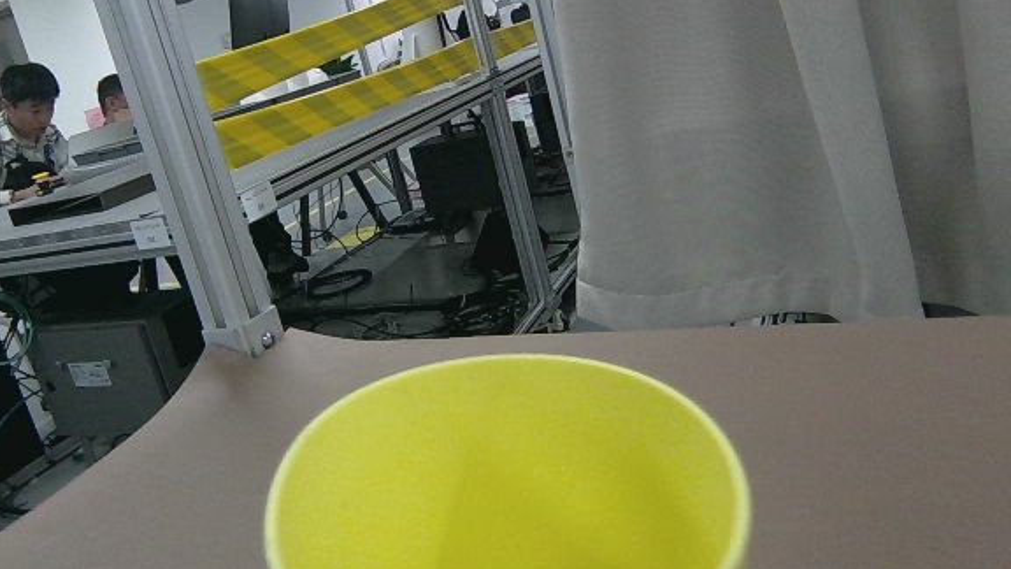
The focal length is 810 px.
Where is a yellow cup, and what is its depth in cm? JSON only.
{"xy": [487, 471], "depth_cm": 16.2}
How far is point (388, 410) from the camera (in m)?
0.154
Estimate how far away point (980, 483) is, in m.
0.242
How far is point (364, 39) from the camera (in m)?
1.818
